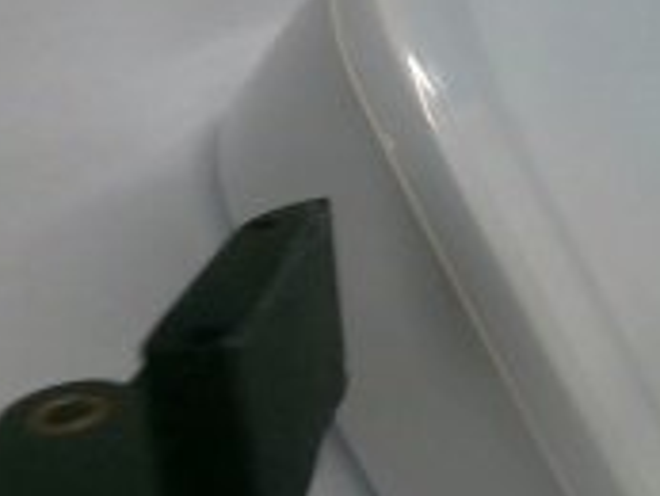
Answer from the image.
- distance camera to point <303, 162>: 4.8 inches.
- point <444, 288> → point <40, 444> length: 2.0 inches.
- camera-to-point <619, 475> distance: 3.7 inches.
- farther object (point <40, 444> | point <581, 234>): Point <581, 234>.
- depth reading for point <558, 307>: 3.8 inches.
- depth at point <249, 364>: 3.0 inches.
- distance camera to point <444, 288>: 4.2 inches.
